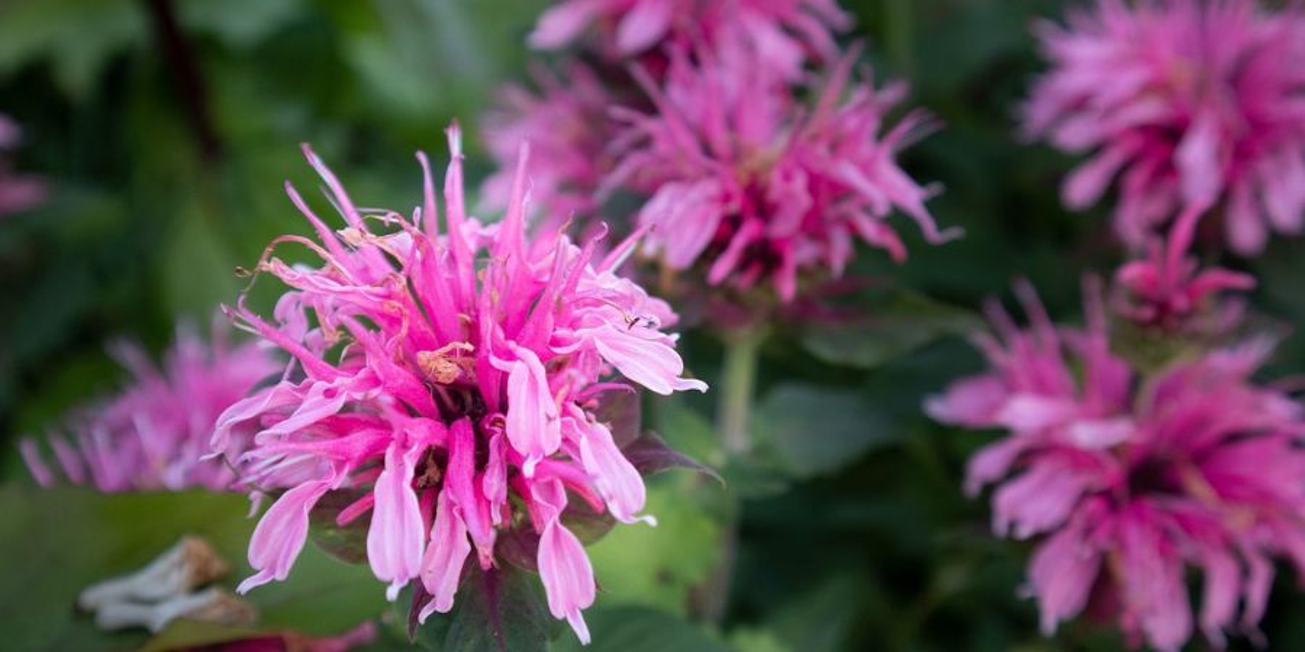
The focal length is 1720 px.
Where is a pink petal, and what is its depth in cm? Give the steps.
Position in the image: (563, 562)
Edge pixels: (547, 480), (582, 642)
Span in the image = sqrt((582 - 547)^2 + (642 - 480)^2) = 166 px
True span ≈ 2.0 cm
Distance = focal length * true span / span in the image = 1720 * 2.0 / 166 = 20.7 cm
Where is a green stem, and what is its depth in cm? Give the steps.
Position in the image: (738, 390)
Edge pixels: (731, 455), (744, 332)
Span in the image = sqrt((744 - 731)^2 + (455 - 332)^2) = 124 px
True span ≈ 2.3 cm
Distance = focal length * true span / span in the image = 1720 * 2.3 / 124 = 31.9 cm
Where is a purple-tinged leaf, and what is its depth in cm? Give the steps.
Position in the image: (661, 457)
Edge pixels: (625, 446), (724, 480)
Span in the image = sqrt((724 - 625)^2 + (480 - 446)^2) = 105 px
True span ≈ 1.4 cm
Distance = focal length * true span / span in the image = 1720 * 1.4 / 105 = 22.9 cm
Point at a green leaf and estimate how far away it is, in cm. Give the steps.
Position in the image: (886, 332)
Edge pixels: (806, 349), (970, 313)
Span in the image = sqrt((970 - 806)^2 + (349 - 313)^2) = 168 px
True span ≈ 2.9 cm
Distance = focal length * true span / span in the image = 1720 * 2.9 / 168 = 29.7 cm
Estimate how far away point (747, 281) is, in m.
0.29
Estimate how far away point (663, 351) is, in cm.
21.5
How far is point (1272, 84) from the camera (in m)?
0.36
